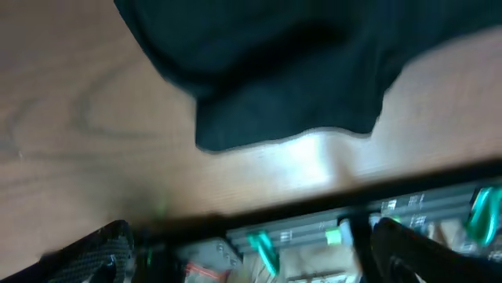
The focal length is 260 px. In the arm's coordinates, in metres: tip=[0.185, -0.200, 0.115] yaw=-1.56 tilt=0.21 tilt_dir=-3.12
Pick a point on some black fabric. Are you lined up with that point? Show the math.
Black fabric: pixel (286, 66)
Where the gripper would land: (252, 91)
Error right in the image: about 0.025 m
Error up in the image: about 0.015 m
Image right, in the arm's axes = (cos(yaw), sin(yaw)) = (cos(-1.56), sin(-1.56)) = (0.011, -1.000)
Image up, in the arm's axes = (-sin(yaw), cos(yaw)) = (1.000, 0.011)
Move = error right * image right + error up * image up = 0.025 * (0.011, -1.000) + 0.015 * (1.000, 0.011) = (0.015, -0.025) m
Target = tip + move = (0.185, -0.200) + (0.015, -0.025) = (0.200, -0.225) m
Distance to move = sqrt(0.015^2 + (-0.025)^2) = 0.029 m
Lined up (within 0.02 m)? 0.029 >= 0.02, so no
